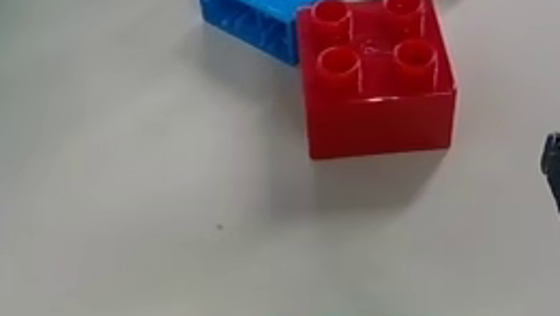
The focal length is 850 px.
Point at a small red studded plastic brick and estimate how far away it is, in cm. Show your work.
Pixel: (380, 91)
Edge pixels: (370, 1), (385, 151)
Span in pixels = √((385 - 370)² + (151 - 1)²) = 151 px
Real span ≈ 3.5 cm
Depth = focal length · real span / span in pixels = 850 · 3.5 / 151 = 19.7 cm
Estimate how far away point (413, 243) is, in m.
0.18
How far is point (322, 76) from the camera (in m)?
0.18
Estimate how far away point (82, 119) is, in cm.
21.6
